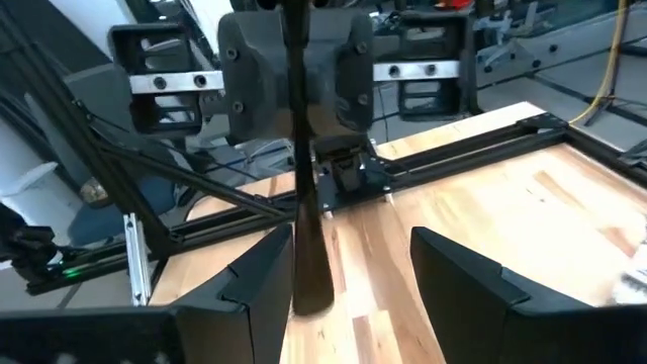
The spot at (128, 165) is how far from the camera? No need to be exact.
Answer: about 50 cm
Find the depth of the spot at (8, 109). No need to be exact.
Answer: about 218 cm
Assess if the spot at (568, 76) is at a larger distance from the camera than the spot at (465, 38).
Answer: yes
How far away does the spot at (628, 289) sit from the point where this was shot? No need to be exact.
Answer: about 32 cm
